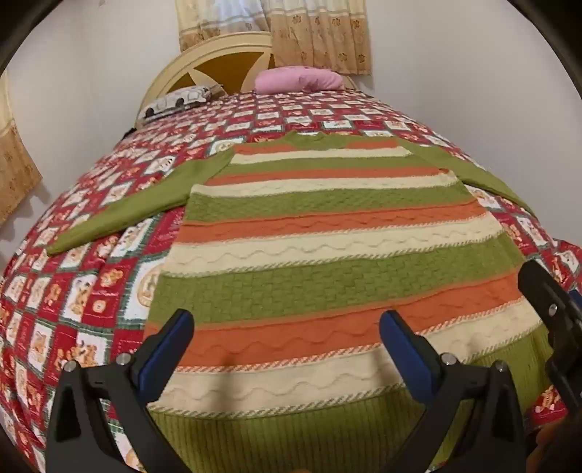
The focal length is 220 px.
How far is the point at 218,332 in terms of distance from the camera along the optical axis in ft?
0.53

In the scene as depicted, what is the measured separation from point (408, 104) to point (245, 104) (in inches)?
63.73

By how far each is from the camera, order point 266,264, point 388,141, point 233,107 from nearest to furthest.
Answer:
1. point 266,264
2. point 388,141
3. point 233,107

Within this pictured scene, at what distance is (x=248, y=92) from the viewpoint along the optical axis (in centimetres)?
132.5

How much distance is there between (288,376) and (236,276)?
3.83 inches

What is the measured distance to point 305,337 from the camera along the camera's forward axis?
0.15 m

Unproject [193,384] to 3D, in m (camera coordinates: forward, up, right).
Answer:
(0.133, -0.101, -0.067)

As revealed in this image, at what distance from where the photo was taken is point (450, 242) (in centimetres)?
19.2

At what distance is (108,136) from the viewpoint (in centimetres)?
147.3

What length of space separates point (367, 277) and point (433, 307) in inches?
2.54

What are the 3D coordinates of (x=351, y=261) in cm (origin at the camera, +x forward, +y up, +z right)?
(19.1, -1.2, 6.0)

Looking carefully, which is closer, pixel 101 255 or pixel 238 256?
pixel 238 256

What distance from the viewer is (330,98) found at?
2.847ft

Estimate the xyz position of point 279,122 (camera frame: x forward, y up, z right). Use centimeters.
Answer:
(58.2, 36.9, -1.3)

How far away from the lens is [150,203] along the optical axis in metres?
0.31

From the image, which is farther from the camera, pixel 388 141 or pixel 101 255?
pixel 388 141

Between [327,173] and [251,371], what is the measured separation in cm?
28.1

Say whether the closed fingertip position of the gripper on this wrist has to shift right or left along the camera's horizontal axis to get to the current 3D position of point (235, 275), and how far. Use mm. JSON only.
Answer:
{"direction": "left", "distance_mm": 42}

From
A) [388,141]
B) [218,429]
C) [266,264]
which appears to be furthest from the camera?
[388,141]

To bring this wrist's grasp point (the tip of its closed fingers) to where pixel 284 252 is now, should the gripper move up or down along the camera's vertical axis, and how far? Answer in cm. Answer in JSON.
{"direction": "up", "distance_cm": 3.1}

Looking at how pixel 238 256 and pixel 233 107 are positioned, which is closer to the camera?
pixel 238 256

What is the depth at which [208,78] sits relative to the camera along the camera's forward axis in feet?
4.32

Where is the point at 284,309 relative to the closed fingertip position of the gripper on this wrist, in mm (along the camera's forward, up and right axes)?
(38, -13, 1)

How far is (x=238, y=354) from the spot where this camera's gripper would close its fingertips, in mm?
57

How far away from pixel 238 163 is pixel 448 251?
348mm

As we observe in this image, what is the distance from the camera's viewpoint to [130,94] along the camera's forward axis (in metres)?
1.27

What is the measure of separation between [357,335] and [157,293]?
17.8cm
